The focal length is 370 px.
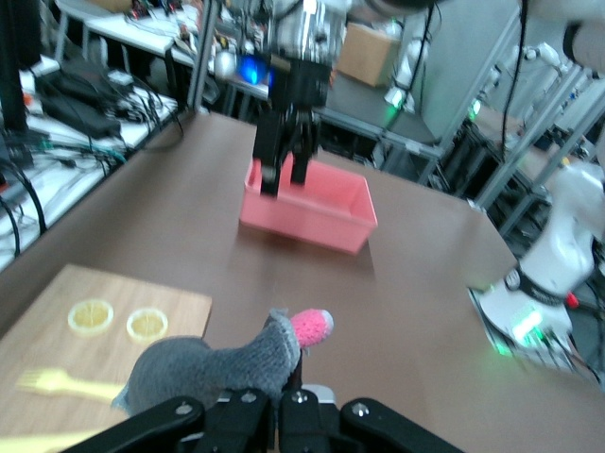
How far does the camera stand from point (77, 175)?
2.719 feet

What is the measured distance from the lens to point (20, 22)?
860 millimetres

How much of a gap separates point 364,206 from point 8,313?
2.603 feet

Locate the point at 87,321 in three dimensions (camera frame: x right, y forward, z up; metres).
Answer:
(-0.323, 0.538, -0.134)

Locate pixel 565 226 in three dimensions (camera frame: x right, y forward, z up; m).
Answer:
(0.572, 0.797, 0.008)

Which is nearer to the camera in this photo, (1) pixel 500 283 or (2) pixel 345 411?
(2) pixel 345 411

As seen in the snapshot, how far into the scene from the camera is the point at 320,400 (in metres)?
0.12

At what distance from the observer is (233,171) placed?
108.2 cm

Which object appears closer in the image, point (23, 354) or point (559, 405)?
point (23, 354)

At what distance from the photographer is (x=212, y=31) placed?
1.21 m

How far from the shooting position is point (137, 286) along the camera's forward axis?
624 mm

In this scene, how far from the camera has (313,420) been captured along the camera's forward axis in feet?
0.34

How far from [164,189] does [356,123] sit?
1477mm

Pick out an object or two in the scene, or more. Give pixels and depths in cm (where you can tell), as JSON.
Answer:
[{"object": "cloth", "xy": [222, 362], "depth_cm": 13.4}, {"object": "bin", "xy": [308, 203]}]

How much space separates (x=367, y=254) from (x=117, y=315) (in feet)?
2.01

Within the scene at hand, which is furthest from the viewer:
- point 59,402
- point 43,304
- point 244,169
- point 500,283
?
point 244,169

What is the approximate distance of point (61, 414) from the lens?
43.3cm

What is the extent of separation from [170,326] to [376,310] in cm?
43.2
